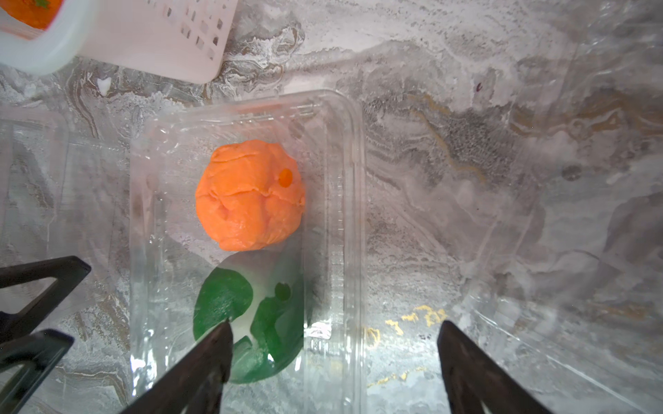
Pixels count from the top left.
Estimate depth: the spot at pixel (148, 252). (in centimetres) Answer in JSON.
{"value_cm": 22.3}
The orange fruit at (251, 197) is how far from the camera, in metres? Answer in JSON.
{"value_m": 0.123}
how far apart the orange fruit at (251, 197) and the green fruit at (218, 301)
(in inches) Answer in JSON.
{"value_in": 2.3}
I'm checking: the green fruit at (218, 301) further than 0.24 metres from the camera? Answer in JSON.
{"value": false}
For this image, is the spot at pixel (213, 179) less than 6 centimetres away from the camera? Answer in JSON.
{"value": false}
